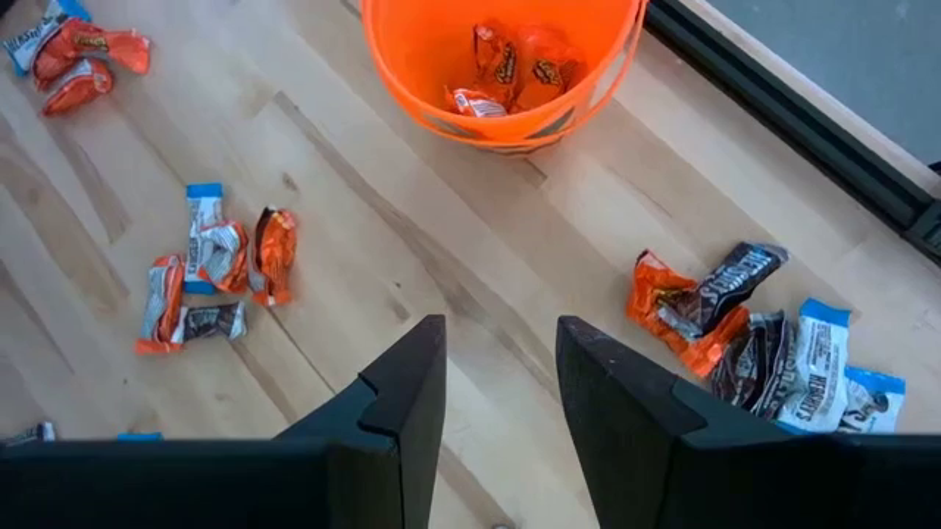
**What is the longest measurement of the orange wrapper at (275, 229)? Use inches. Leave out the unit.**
3.0

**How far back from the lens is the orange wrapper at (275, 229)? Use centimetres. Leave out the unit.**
37.5

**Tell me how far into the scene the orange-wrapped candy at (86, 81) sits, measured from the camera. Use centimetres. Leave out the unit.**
42.6

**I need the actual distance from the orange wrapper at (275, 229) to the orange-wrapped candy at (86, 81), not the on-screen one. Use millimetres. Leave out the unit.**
243

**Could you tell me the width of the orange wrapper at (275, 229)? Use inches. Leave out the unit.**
1.1

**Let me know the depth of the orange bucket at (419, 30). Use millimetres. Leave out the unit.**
314

